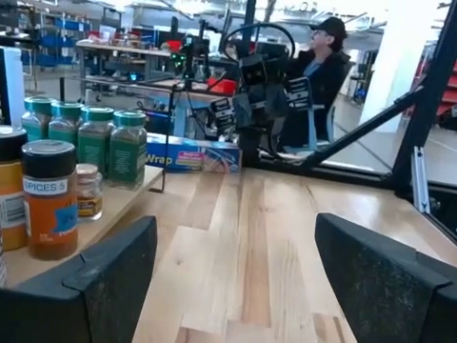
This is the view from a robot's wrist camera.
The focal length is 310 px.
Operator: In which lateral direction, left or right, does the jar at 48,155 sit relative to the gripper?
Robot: left
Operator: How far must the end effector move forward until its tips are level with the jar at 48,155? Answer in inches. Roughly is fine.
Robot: 6
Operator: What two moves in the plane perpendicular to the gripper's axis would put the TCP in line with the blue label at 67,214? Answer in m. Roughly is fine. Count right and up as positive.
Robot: [-0.14, -0.08]
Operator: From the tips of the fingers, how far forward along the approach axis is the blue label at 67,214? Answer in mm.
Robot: 156
